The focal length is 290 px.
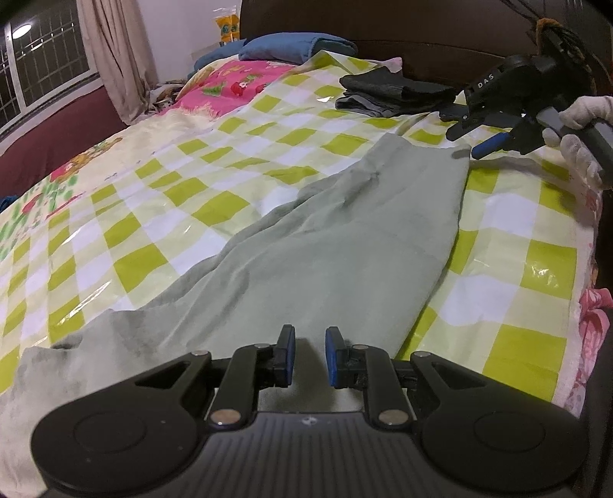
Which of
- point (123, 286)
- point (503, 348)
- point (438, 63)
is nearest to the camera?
point (503, 348)

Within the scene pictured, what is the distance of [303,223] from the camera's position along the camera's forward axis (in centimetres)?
26.4

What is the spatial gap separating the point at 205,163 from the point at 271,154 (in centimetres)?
12.0

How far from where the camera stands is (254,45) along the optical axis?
2.362 ft

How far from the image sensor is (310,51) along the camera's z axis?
0.602 meters

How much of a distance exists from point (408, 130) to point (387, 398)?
465mm

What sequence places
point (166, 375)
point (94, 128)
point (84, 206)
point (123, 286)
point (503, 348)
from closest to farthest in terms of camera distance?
point (166, 375) → point (503, 348) → point (123, 286) → point (84, 206) → point (94, 128)

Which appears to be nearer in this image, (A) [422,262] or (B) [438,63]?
(A) [422,262]

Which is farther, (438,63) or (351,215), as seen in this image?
(438,63)

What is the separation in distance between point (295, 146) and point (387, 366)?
418 millimetres

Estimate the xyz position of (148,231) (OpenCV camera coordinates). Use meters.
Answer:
(-0.193, -0.042, 0.298)

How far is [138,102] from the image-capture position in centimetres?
149.2

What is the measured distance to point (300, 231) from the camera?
0.256 meters

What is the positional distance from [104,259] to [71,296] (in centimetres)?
6.1

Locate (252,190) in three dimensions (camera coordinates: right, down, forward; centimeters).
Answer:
(-6.9, -9.1, 32.3)

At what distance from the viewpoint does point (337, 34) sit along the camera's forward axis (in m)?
0.760

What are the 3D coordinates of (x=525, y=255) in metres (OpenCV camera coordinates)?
(0.176, -0.009, 0.186)

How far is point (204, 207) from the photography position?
0.314 metres

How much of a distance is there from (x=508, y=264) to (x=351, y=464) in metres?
0.213

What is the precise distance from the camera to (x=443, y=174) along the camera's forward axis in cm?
29.9

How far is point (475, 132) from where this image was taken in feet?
1.245

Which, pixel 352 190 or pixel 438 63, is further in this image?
pixel 438 63

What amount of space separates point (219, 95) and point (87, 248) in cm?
64.9
